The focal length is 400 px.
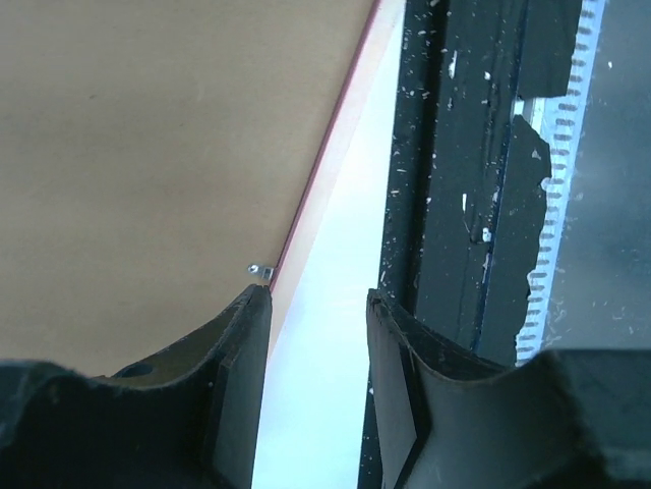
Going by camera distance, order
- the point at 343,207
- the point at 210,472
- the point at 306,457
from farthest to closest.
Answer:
the point at 306,457 → the point at 343,207 → the point at 210,472

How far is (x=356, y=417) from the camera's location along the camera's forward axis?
311 millimetres

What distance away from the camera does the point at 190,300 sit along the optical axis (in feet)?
0.80

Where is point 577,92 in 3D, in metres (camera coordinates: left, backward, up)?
(-0.190, -0.300, 0.117)

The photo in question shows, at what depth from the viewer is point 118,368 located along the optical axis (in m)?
0.24

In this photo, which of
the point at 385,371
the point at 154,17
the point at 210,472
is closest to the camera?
the point at 210,472

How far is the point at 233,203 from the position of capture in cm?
23.9

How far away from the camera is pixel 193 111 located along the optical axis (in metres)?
0.22

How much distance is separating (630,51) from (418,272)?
0.778 feet

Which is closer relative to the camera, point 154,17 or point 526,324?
point 154,17

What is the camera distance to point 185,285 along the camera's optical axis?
0.24m

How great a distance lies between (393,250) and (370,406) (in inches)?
4.90

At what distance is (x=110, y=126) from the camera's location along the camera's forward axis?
211mm

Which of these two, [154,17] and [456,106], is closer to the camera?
[154,17]

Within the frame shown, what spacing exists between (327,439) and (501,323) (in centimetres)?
16.9

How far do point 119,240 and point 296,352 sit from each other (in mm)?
136

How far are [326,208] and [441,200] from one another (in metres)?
0.09

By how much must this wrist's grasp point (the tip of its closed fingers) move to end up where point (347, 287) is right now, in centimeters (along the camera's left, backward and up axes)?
(-1.8, -13.4, -1.1)

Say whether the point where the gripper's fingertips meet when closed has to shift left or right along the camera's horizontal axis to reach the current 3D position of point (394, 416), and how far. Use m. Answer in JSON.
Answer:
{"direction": "right", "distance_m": 0.019}

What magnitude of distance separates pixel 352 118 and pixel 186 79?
0.10 m

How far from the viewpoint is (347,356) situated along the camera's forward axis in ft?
0.97

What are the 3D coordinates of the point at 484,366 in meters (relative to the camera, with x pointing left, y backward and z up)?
(-0.030, -0.076, -0.023)

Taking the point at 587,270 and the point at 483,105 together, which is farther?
the point at 587,270

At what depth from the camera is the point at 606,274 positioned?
1.146ft

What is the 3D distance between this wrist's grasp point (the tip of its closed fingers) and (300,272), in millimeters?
111

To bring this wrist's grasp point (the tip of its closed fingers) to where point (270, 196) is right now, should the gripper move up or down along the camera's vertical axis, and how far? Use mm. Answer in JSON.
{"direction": "up", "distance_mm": 49}

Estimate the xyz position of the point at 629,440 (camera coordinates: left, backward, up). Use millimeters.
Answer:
(-23, -30, -15)
